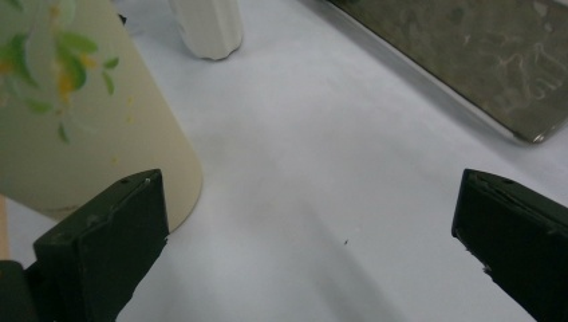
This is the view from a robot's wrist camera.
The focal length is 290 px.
the surface at (158, 77) z distance from camera: 25.0 cm
excess range of the surface at (450, 157) relative to the surface at (93, 74): 9.4 cm
measured depth of the surface at (296, 172): 18.9 cm
camera-to-surface at (413, 189) distance: 17.7 cm
d(the surface at (296, 172), the surface at (450, 157)): 9.9 cm
